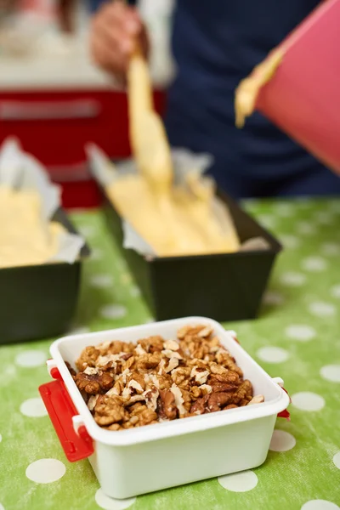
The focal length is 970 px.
The black loaf pan at (203, 273) width (inches)?
=> approximately 4.3 in
narrower than 13 in, the white plastic container at (164, 439)?
=> yes
Find the distance between the black loaf pan at (203, 273) and the camera. Use inches.
=> approximately 29.6 in
